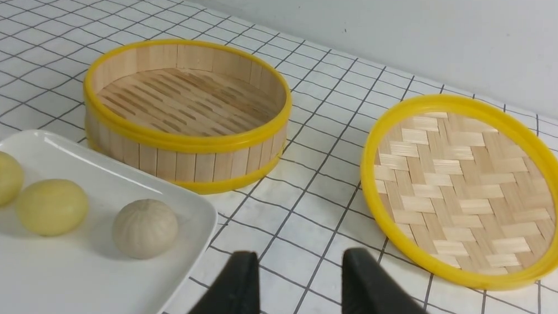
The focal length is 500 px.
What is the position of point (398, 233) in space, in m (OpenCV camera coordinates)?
(0.108, 0.070, 0.461)

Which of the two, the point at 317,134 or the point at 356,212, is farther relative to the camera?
the point at 317,134

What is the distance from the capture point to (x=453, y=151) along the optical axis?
0.547m

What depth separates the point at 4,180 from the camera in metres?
0.420

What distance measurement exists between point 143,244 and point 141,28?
18.94 inches

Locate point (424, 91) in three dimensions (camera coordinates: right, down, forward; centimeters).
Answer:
(21.9, -9.8, 76.2)

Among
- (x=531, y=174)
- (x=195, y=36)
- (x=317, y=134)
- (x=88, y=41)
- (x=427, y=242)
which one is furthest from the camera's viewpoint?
(x=195, y=36)

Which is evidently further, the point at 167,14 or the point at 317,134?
the point at 167,14

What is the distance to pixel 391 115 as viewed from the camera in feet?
1.787

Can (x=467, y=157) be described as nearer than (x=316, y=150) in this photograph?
Yes

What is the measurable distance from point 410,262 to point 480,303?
0.066m

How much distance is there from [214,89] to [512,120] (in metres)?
0.341

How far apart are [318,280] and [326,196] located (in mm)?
116

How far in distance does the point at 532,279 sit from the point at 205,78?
0.416m

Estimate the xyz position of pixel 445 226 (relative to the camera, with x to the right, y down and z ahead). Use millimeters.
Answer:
(161, 67, 495)

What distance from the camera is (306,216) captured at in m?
0.492

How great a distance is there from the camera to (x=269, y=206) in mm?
496

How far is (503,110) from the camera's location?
2.500 feet

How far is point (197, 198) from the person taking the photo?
45.6cm

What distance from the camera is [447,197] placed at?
517 millimetres

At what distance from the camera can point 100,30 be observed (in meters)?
0.755

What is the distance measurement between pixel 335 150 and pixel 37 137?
32.1 cm

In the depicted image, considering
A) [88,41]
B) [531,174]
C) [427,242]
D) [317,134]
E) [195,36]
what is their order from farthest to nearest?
1. [195,36]
2. [88,41]
3. [317,134]
4. [531,174]
5. [427,242]
